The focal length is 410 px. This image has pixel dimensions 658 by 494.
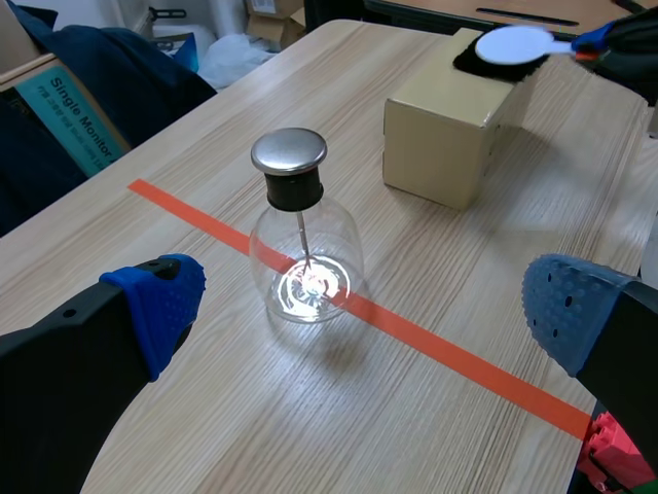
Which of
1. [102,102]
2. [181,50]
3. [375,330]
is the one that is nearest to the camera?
[375,330]

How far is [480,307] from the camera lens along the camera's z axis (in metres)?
0.347

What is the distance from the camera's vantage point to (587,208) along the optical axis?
40.7 centimetres

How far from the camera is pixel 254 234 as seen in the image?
1.033 ft

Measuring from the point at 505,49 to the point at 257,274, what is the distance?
314 millimetres

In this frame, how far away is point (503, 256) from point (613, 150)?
21.6 centimetres

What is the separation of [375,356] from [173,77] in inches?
24.22

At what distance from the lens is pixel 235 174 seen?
0.500 meters

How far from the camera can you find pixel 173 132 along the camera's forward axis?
0.576 meters

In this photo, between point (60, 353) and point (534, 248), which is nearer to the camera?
point (60, 353)

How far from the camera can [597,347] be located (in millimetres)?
85

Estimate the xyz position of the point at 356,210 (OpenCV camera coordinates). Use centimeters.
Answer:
(2.6, -4.9, 43.7)

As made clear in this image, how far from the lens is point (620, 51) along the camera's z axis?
0.346m

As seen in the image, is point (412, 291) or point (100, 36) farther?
point (100, 36)

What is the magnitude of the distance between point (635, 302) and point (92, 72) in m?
0.653

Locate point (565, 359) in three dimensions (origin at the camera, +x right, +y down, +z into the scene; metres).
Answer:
(0.054, 0.024, 0.093)

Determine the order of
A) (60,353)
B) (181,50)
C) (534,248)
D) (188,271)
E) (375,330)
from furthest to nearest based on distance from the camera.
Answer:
(181,50)
(534,248)
(375,330)
(188,271)
(60,353)

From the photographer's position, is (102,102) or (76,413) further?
(102,102)

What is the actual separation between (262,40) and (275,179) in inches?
90.48

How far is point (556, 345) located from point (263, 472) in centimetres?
24.9

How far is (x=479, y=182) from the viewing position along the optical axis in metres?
0.417

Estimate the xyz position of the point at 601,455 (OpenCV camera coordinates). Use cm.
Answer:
(17.2, 12.7, 25.4)

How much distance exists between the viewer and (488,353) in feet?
1.050
